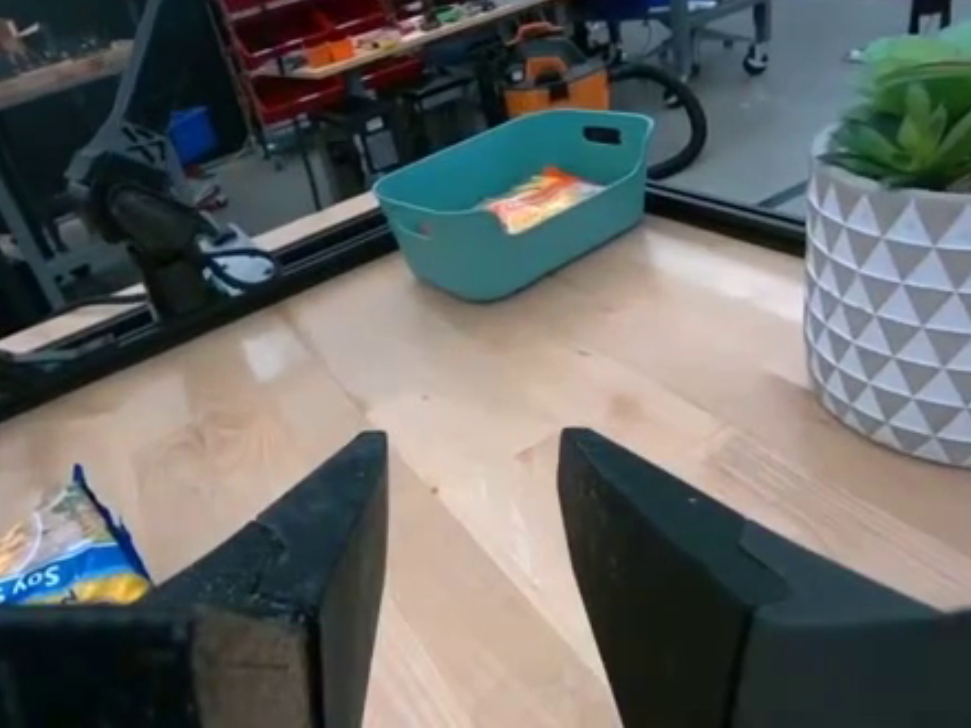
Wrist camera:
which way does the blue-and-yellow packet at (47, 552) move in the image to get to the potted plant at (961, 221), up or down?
up
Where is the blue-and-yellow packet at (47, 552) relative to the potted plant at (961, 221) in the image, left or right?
left
